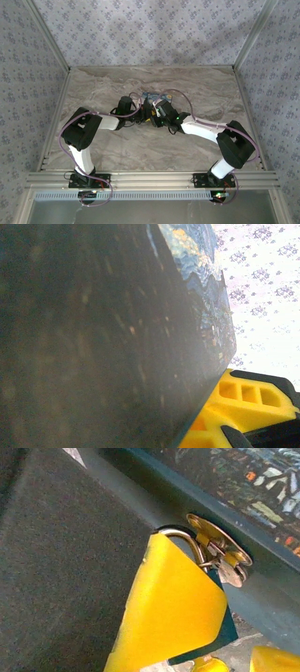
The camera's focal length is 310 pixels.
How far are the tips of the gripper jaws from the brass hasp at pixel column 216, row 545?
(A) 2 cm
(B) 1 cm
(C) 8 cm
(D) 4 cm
D
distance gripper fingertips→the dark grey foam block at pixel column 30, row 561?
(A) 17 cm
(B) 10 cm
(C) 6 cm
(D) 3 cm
C
